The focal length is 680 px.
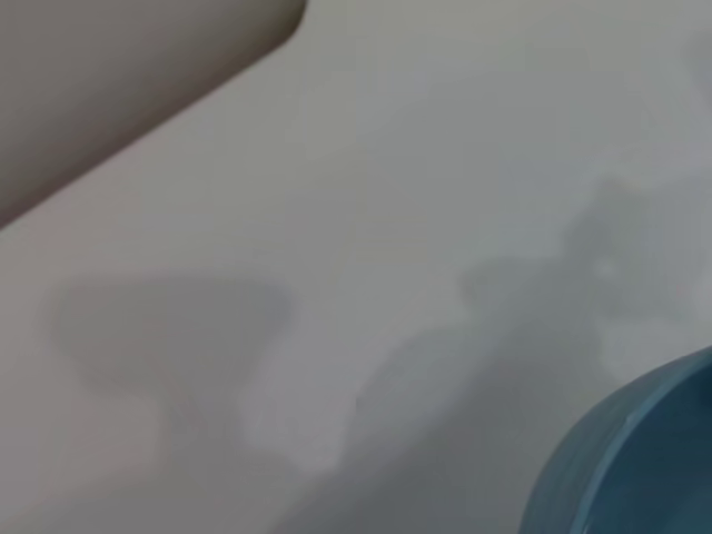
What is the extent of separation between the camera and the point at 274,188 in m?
0.351

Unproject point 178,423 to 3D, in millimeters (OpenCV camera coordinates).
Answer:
(-74, 67, 295)

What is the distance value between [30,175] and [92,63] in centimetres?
7.1

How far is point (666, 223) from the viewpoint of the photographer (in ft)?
1.209

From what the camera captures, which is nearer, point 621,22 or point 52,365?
point 52,365

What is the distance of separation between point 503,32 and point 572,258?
15.5 cm

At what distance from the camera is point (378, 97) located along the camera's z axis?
385 mm

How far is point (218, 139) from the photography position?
0.361m

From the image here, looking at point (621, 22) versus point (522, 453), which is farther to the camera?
point (621, 22)

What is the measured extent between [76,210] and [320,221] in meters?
0.120

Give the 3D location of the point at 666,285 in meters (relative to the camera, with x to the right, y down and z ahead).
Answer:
(0.164, 0.008, 0.352)

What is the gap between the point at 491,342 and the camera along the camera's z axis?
327 mm

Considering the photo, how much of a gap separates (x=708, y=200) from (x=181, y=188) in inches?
11.22

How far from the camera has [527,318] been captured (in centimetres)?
33.5

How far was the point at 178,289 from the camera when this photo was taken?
32.2cm

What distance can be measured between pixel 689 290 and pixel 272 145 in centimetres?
23.0

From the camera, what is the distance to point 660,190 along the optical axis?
0.378 m

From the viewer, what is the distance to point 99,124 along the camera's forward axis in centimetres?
37.7

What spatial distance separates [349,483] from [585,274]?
6.34 inches

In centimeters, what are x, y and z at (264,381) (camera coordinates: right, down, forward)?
(-3.8, 5.0, 30.7)
